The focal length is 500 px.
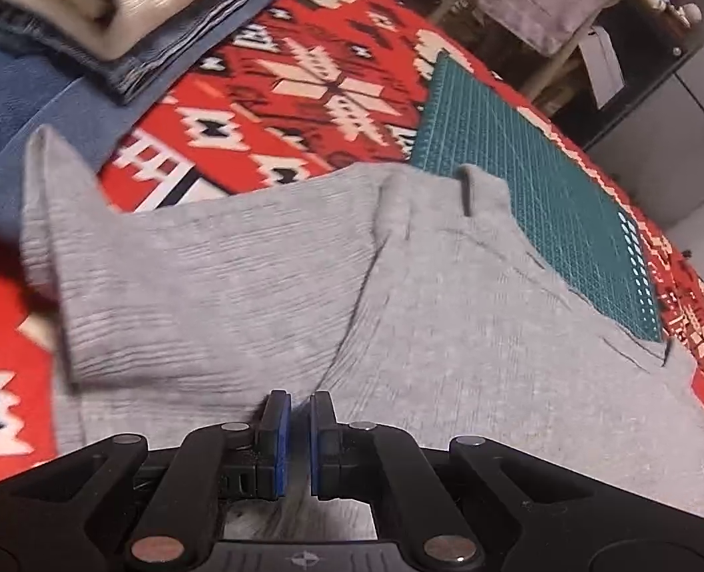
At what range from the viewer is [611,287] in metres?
0.367

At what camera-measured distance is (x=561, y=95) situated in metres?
1.524

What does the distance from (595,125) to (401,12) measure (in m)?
1.358

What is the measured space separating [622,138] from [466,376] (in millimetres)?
1612

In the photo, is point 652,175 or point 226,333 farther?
point 652,175

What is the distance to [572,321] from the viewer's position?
270mm

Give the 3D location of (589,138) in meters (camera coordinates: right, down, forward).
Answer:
(0.826, -0.502, 1.521)

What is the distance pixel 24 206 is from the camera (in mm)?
112

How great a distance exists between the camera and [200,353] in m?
0.141

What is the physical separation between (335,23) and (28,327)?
1.046 ft

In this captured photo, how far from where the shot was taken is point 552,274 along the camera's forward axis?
27.8 cm

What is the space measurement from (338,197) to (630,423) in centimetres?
22.1

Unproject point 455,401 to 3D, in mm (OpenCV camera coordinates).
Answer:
(44, 48, 203)

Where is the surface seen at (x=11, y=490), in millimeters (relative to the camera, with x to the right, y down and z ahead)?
(-54, 33, 61)

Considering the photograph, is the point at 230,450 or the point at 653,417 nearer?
the point at 230,450

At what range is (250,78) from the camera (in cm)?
25.4

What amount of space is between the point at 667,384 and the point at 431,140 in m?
0.254

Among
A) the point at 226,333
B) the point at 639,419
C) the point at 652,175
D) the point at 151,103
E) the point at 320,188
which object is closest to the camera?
the point at 226,333

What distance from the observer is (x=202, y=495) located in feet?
0.229

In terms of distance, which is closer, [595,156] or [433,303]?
[433,303]

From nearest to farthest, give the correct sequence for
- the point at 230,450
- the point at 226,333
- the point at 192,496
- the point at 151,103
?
the point at 192,496, the point at 230,450, the point at 226,333, the point at 151,103

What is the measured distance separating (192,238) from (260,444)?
101 mm

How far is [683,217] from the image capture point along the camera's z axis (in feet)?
5.315
